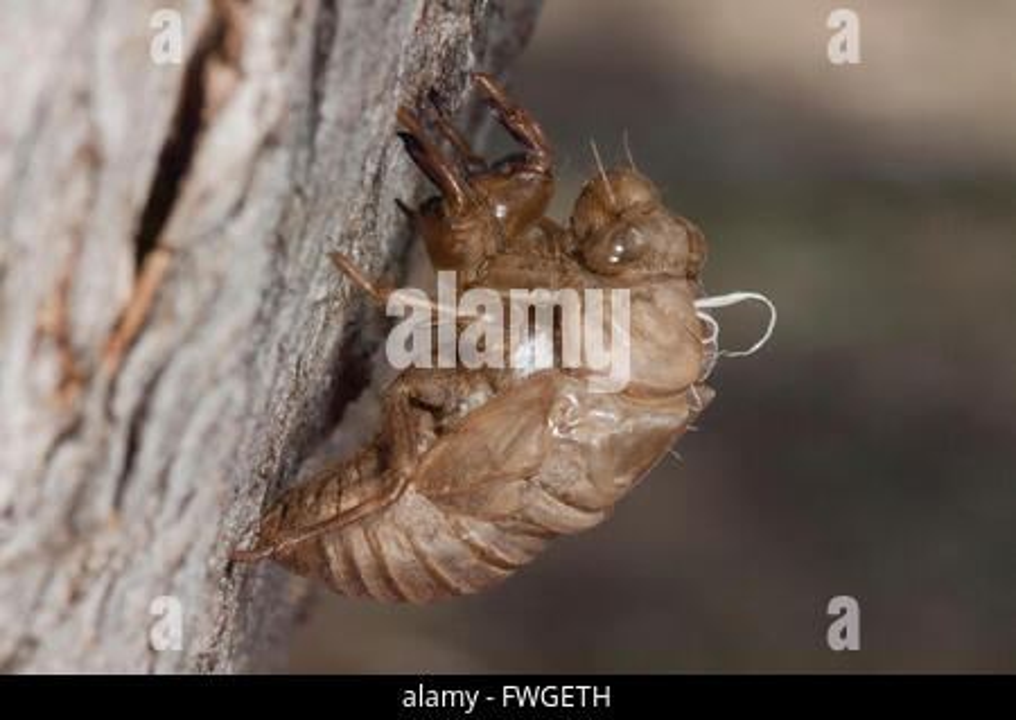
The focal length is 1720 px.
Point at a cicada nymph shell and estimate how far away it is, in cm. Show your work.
Location: (506, 423)
Edges: (380, 599), (633, 170)
Size in the image = √((633 − 380)² + (599 − 170)²) = 498 px
True size ≈ 2.8 cm
Depth = focal length × true size ÷ size in the image = 1720 × 2.8 ÷ 498 = 9.7 cm
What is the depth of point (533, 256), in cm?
9.8
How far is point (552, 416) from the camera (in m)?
0.10
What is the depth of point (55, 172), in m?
0.07
